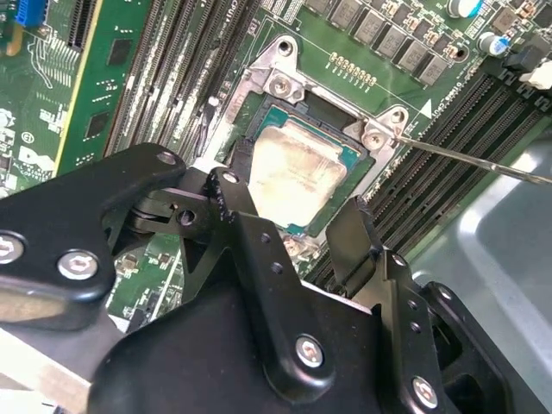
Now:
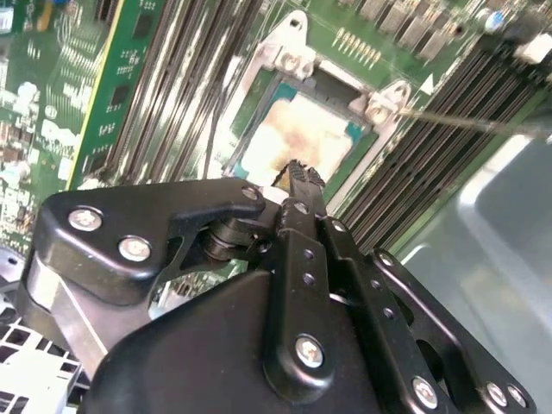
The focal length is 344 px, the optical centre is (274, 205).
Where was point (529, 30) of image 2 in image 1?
[537, 53]
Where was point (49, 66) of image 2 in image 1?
[24, 91]
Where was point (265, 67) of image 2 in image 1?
[253, 92]
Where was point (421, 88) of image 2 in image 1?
[421, 111]
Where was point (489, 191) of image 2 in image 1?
[489, 221]
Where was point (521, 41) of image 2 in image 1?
[526, 70]
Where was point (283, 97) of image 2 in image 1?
[273, 122]
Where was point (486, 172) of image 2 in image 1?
[486, 199]
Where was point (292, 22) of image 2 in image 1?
[281, 47]
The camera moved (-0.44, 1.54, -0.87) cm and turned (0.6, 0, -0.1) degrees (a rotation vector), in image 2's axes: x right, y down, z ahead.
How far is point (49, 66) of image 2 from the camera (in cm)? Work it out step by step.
In image 1: (24, 91)
Lens distortion: small
Corrected for the turn = (24, 91) rotated by (-0.6, 0, 0.1) degrees = (25, 95)
Parallax in y = 95 − 66 = 29 px
Pixels from centre = 95 − 205 = -110 px
Depth = (focal length × move down − pixels from centre × move ahead) / parallax = (344 × 1.54 − (-110) × (-0.87)) / 29 = (529.76 − 95.7) / 29 = 434.06 / 29 = 15.0 cm
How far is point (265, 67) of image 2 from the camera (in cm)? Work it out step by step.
In image 1: (253, 92)
Lens distortion: small
Corrected for the turn = (253, 92) rotated by (-0.6, 0, 0.1) degrees = (253, 96)
Parallax in y = 96 − 67 = 29 px
Pixels from centre = 96 − 205 = -109 px
Depth = (focal length × move down − pixels from centre × move ahead) / parallax = (344 × 1.54 − (-109) × (-0.87)) / 29 = (529.76 − 94.83) / 29 = 434.93 / 29 = 15.0 cm
